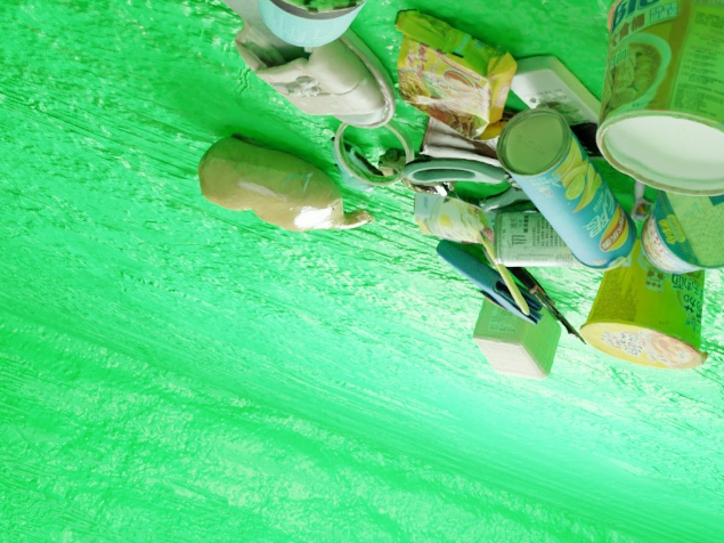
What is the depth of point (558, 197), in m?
0.953
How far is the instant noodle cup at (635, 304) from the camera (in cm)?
118.1
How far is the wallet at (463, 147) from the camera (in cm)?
103.4
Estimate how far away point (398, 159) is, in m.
1.127
